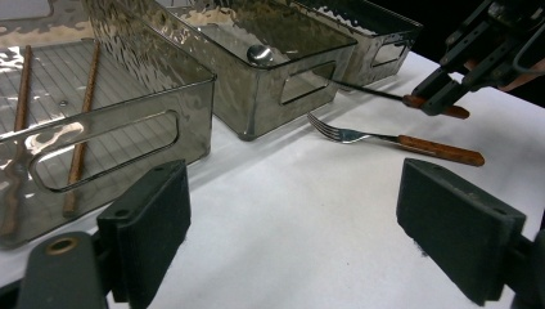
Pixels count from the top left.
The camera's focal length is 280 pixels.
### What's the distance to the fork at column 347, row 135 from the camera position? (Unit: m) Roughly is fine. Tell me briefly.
0.30 m, roughly.

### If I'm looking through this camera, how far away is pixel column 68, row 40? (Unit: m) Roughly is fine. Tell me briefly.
Somewhere near 0.34 m.

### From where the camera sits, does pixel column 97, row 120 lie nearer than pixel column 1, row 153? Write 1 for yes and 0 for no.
0

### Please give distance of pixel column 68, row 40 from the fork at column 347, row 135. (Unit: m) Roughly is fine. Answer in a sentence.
I get 0.35 m.

